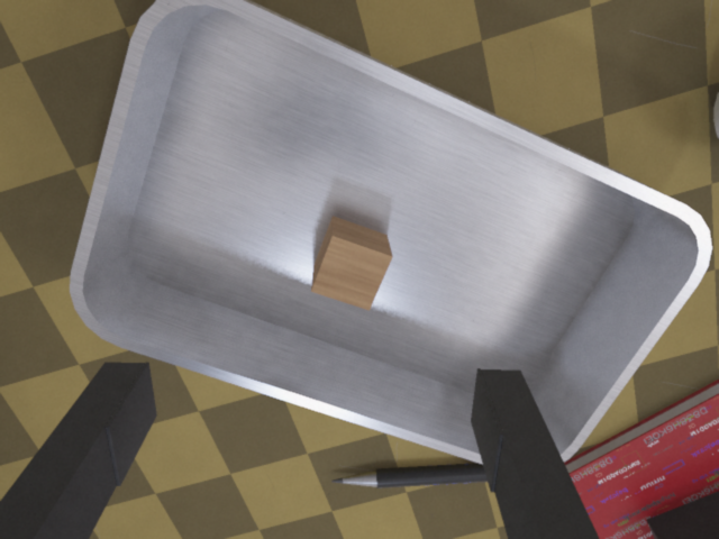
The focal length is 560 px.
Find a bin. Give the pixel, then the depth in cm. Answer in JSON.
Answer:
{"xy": [449, 201], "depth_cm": 26.8}

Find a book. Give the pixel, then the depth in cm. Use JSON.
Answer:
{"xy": [651, 466], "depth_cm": 33.2}

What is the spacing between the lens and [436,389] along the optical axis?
0.988 ft

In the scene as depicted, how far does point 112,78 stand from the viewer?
0.243m

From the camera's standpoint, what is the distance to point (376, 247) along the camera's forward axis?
0.823 ft

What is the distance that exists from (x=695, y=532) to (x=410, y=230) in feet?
0.820

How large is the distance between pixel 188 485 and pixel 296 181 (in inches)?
7.86

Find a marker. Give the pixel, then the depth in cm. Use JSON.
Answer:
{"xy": [418, 476], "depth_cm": 32.7}

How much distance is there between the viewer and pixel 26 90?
24.3 cm

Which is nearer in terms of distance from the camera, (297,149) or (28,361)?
(297,149)

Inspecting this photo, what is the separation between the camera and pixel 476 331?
0.298 m

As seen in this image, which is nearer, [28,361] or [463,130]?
[463,130]

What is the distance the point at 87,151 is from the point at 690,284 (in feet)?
0.883

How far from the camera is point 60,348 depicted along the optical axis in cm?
29.5

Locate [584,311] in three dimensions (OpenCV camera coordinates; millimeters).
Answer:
(117, 22, 291)

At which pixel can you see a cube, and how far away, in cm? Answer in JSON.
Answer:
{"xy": [351, 263], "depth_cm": 24.8}

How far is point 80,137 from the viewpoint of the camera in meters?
0.252

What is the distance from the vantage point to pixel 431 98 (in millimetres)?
198

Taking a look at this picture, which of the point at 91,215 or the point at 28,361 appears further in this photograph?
the point at 28,361

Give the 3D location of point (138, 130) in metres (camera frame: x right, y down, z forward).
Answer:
(-0.086, -0.054, 0.219)

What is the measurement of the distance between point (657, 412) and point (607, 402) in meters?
0.098
